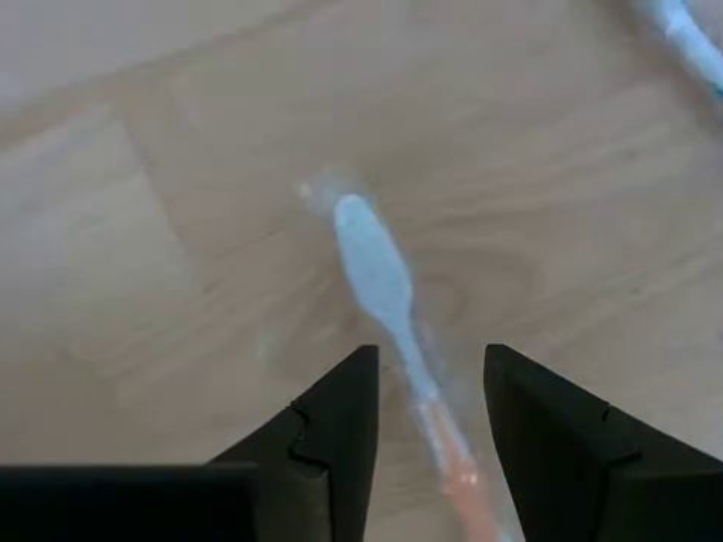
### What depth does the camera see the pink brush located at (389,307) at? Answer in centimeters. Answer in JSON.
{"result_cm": 13.7}

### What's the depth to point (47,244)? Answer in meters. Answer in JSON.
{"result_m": 0.137}

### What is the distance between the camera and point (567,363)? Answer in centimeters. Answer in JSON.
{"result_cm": 13.9}

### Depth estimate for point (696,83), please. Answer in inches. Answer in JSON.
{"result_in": 4.7}

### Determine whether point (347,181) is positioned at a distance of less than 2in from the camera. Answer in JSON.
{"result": false}

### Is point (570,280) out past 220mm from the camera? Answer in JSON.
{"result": false}

